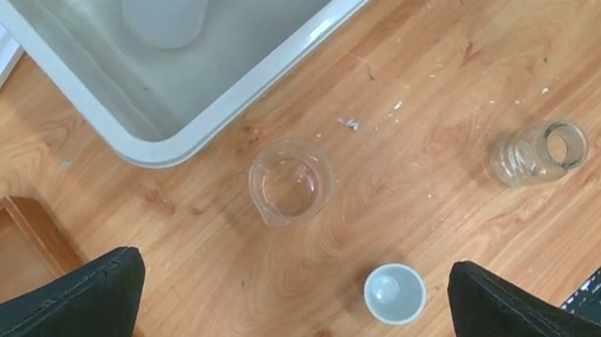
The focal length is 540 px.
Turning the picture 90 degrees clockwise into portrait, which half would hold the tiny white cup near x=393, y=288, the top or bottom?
bottom
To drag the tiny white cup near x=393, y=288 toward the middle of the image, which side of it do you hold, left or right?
left
